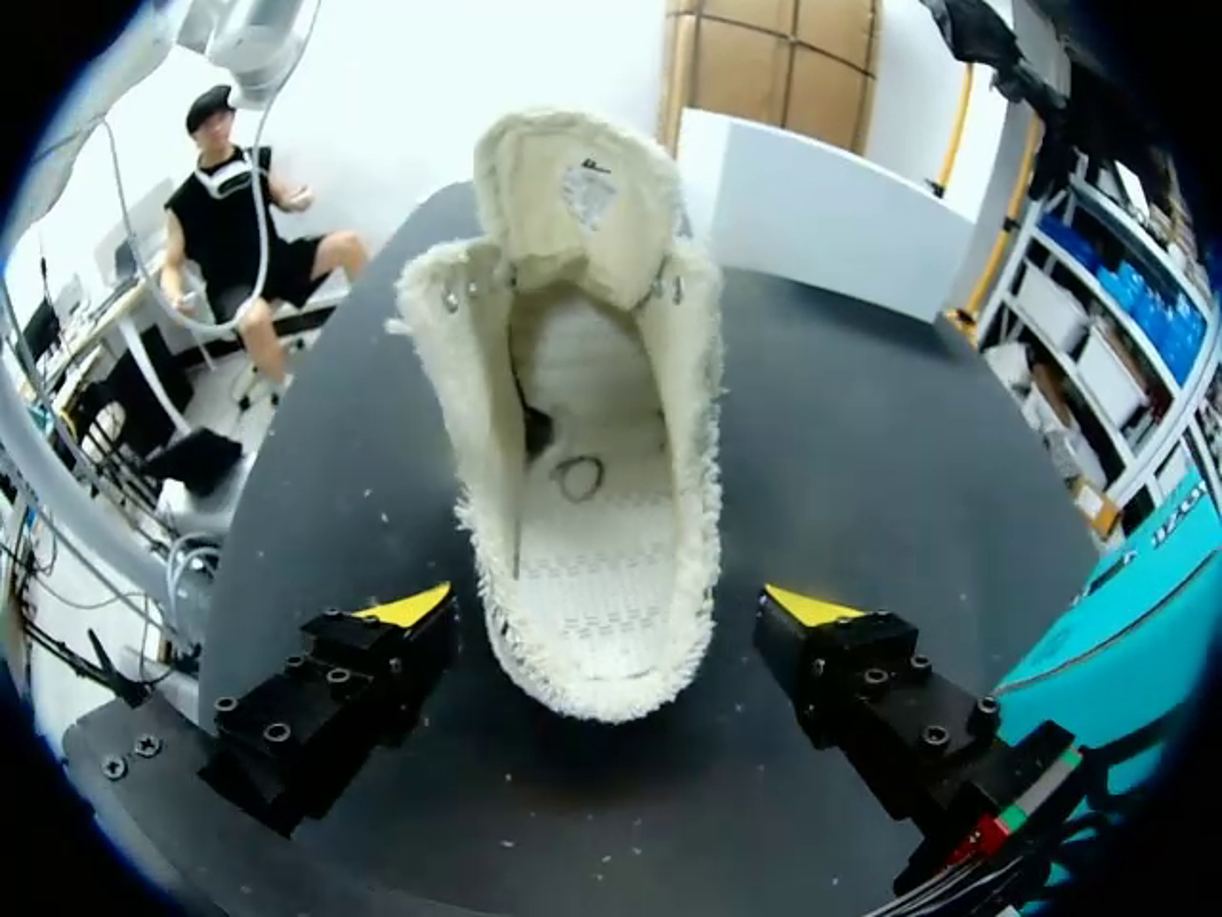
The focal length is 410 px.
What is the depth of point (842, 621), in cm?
7.6
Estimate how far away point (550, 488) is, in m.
0.17
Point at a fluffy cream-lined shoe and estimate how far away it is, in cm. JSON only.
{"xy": [600, 524], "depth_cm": 15.5}
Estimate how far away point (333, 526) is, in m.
0.15
